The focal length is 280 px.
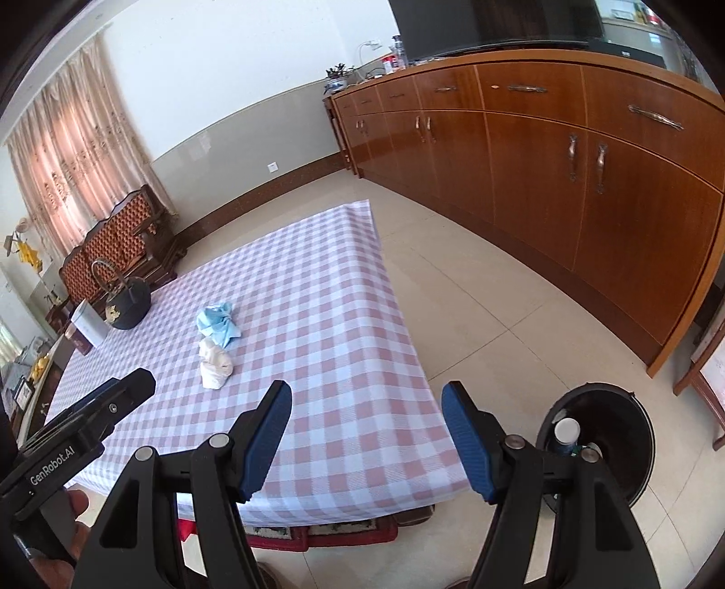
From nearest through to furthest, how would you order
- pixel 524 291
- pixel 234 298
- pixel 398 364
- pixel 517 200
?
pixel 398 364 → pixel 234 298 → pixel 517 200 → pixel 524 291

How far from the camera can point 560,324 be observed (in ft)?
2.29

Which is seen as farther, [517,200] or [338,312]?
[517,200]

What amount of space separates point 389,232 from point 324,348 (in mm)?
1149

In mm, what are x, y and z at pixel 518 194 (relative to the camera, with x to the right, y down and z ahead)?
(499, -386, 754)

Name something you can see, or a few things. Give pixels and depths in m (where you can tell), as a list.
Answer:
- white-capped bottle [567, 431]: 0.373 m
- mask [218, 324]: 0.330 m
- tissue [215, 363]: 0.281 m
- dark round trash bin [602, 442]

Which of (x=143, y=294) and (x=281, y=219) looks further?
(x=281, y=219)

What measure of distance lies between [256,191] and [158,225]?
0.99 meters

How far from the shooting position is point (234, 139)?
1.96m

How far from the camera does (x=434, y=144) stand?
101.5 cm

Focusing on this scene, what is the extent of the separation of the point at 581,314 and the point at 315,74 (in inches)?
107.48

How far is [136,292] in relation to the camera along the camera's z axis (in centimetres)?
47.1

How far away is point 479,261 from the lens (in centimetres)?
100.1

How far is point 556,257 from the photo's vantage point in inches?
28.78

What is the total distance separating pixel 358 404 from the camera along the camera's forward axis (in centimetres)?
22.3

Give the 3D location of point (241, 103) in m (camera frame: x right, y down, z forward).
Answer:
(-1.108, -1.856, 1.779)

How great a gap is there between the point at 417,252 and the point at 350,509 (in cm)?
107.6

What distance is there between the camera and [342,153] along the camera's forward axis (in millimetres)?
2395
